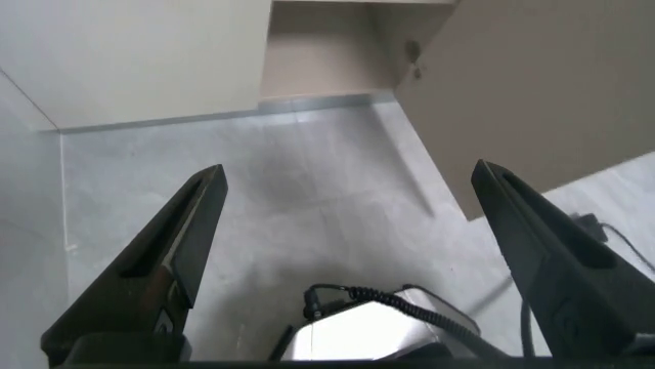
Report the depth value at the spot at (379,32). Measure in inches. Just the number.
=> 36.3
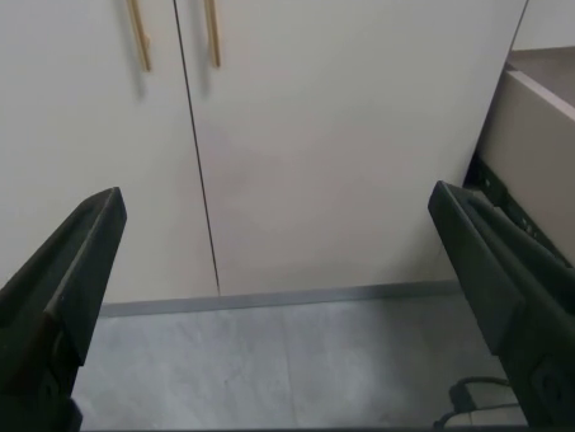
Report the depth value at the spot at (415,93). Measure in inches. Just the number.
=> 21.5
